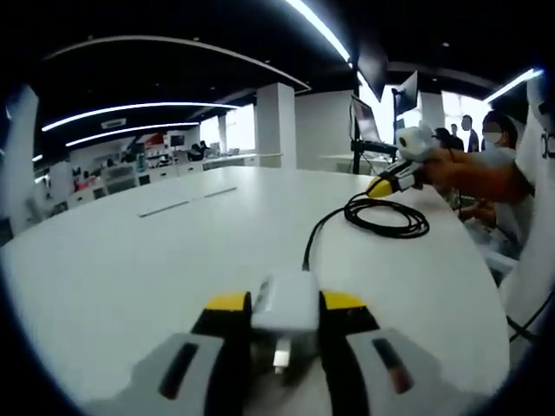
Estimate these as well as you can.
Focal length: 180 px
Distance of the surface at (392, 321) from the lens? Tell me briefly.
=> From the viewpoint of this photo, the surface at (392, 321) is 0.3ft away.
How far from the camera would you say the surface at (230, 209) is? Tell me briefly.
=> The surface at (230, 209) appears at a camera distance of 1.1ft.
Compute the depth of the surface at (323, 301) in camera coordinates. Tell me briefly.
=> From where the picture was taken, the surface at (323, 301) is about 0.3ft away.
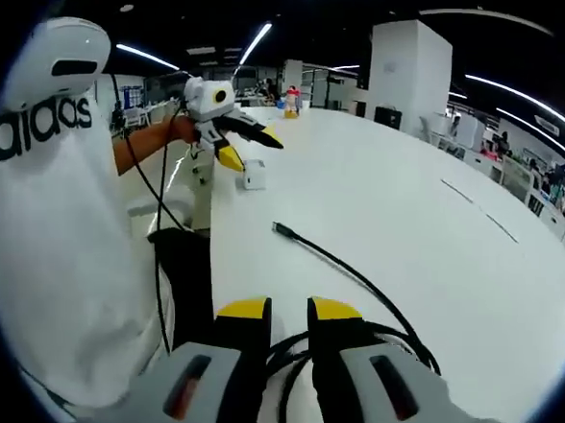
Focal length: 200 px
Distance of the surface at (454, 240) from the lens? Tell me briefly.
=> From the viewpoint of this photo, the surface at (454, 240) is 0.8ft away.
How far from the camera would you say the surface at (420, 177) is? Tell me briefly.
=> The surface at (420, 177) appears at a camera distance of 1.4ft.
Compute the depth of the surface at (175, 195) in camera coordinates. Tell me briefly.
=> From where the picture was taken, the surface at (175, 195) is about 1.5ft away.
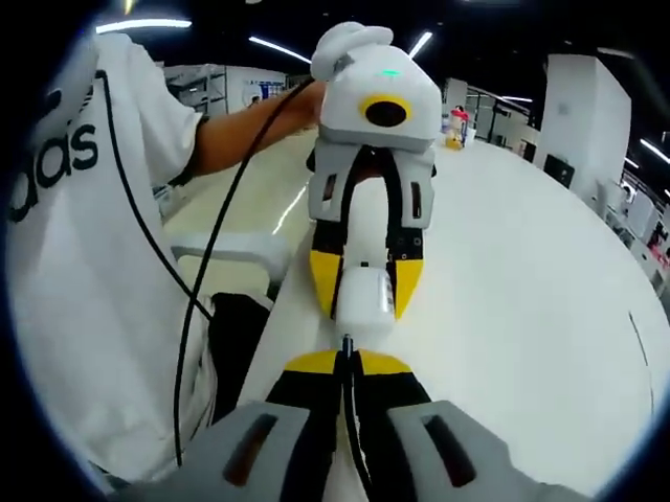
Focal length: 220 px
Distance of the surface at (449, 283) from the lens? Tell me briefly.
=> From the viewpoint of this photo, the surface at (449, 283) is 0.6ft away.
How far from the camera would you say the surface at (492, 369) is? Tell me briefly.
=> The surface at (492, 369) appears at a camera distance of 0.4ft.
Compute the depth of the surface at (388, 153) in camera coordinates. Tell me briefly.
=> From where the picture was taken, the surface at (388, 153) is about 0.5ft away.
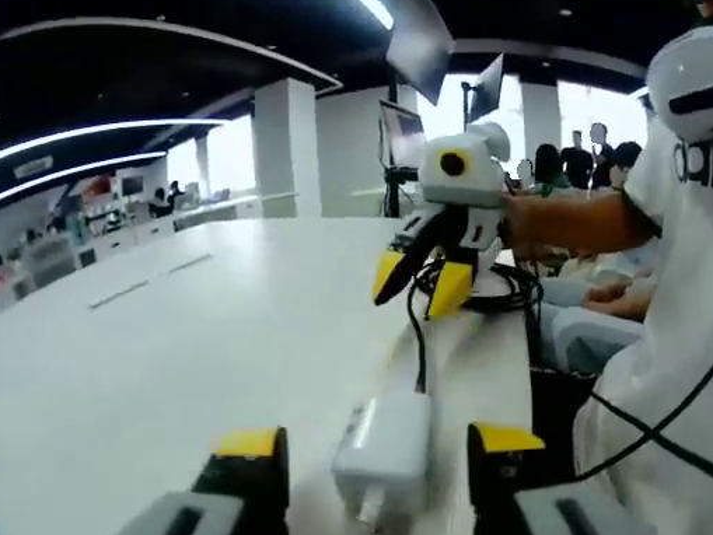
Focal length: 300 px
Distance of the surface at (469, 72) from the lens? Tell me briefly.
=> From the viewpoint of this photo, the surface at (469, 72) is 11.7ft away.
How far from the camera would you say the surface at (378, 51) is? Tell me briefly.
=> The surface at (378, 51) appears at a camera distance of 11.2ft.
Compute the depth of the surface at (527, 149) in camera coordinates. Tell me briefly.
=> From where the picture was taken, the surface at (527, 149) is about 12.4ft away.
